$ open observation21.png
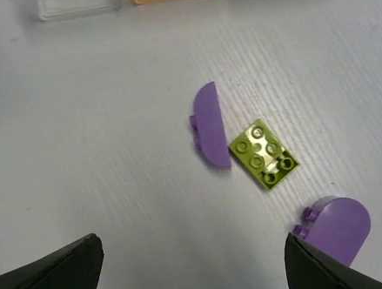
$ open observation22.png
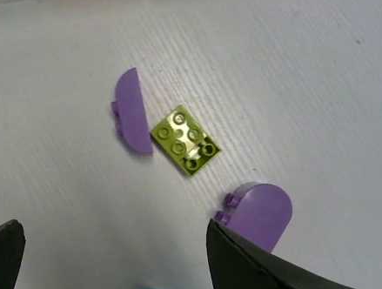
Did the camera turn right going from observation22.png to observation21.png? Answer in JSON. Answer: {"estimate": "no"}
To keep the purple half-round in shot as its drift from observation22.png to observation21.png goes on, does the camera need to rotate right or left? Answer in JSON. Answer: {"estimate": "right"}
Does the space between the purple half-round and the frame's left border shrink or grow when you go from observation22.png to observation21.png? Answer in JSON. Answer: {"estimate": "grow"}
